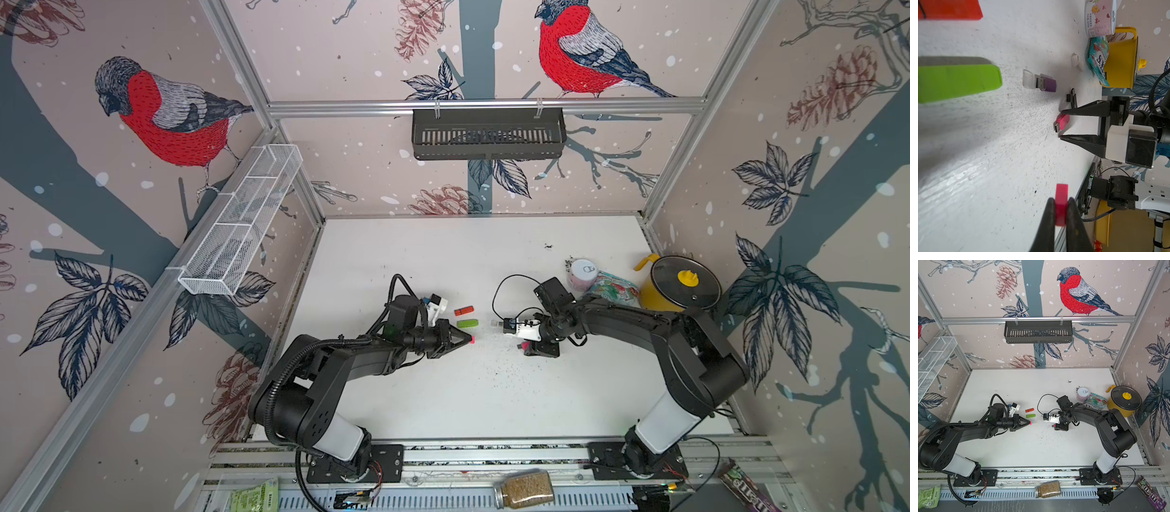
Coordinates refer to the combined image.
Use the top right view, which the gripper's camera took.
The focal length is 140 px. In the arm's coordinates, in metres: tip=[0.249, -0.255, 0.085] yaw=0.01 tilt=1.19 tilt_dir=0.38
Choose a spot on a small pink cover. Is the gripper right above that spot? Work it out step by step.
Small pink cover: at (1061, 194)
Going straight down, the gripper lands at: (986, 181)
Error right in the picture ~ 0.000 m
Error up in the picture ~ 0.006 m (as if seen from straight overhead; perspective puts the point's pixel below the landing spot)
Picture right, in the arm's axes = (cos(yaw), sin(yaw)) = (cos(0.01), sin(0.01)) = (1.000, 0.010)
Picture up, in the arm's axes = (-sin(yaw), cos(yaw)) = (-0.010, 1.000)
Move = error right * picture right + error up * picture up = 0.000 * (1.000, 0.010) + 0.006 * (-0.010, 1.000) = (0.000, 0.006) m
Goal = tip + move = (0.249, -0.255) + (0.000, 0.006) = (0.249, -0.249) m
Length of the move = sqrt(0.000**2 + 0.006**2) = 0.006 m
Lined up (within 0.02 m)? 0.006 < 0.02, so yes
